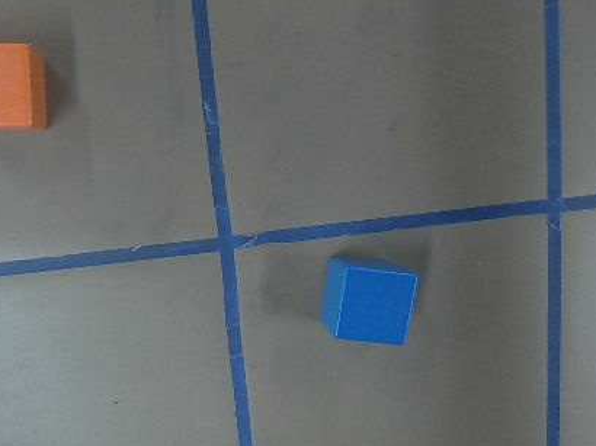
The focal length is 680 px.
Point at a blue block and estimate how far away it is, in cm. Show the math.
Location: (368, 298)
Edge pixels: (324, 294), (411, 308)
Apparent size = sqrt((411 - 324)**2 + (308 - 294)**2) = 88 px
Physical size ~ 6.1 cm
Depth = focal length * physical size / apparent size = 680 * 6.1 / 88 = 47.1 cm
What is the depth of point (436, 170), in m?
0.481
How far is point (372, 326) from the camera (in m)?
0.453
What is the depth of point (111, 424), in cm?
51.5
